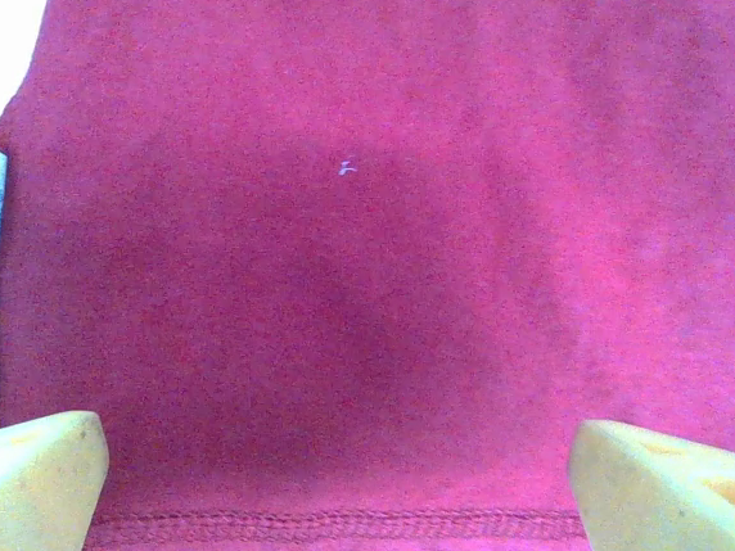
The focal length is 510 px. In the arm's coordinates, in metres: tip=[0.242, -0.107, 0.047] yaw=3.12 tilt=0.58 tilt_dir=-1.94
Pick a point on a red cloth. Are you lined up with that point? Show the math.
Red cloth: pixel (336, 358)
Where the gripper would land: (309, 404)
Error right in the picture ≈ 0.007 m
Error up in the picture ≈ 0.011 m
Picture right, in the arm's axes = (cos(yaw), sin(yaw)) = (cos(3.12), sin(3.12)) = (-1.000, 0.022)
Picture up, in the arm's axes = (-sin(yaw), cos(yaw)) = (-0.022, -1.000)
Move = error right * picture right + error up * picture up = 0.007 * (-1.000, 0.022) + 0.011 * (-0.022, -1.000) = (-0.007, -0.011) m
Target = tip + move = (0.242, -0.107) + (-0.007, -0.011) = (0.235, -0.118) m
Length of the move = sqrt((-0.007)^2 + (-0.011)^2) = 0.013 m
Lined up (within 0.02 m)? 0.013 < 0.02, so yes
